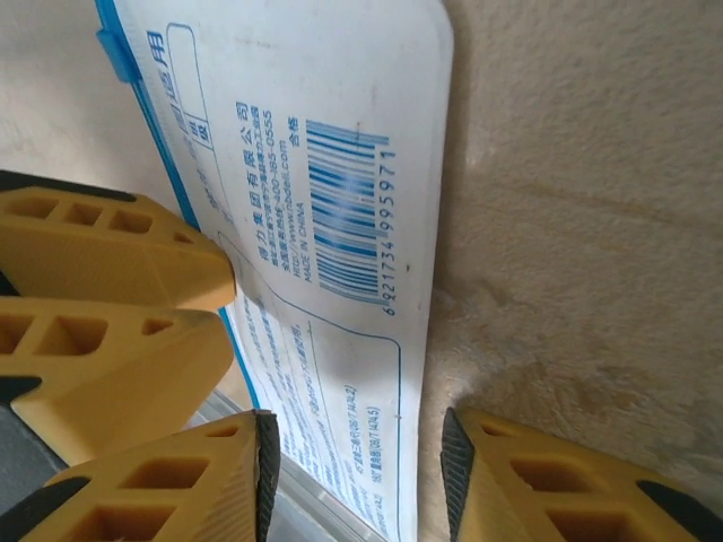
i need the depth for the spot at (174,492)
Report lengths in cm. About 6.0 cm.
The spot at (562,315) — depth (cm)? It's 6.1 cm away.
Depth comparison between the spot at (384,326) and the spot at (484,522): which is farther? The spot at (384,326) is the more distant one.
How far into the scene is the spot at (423,111), counting from the camera (cm)? 5.7 cm, roughly.
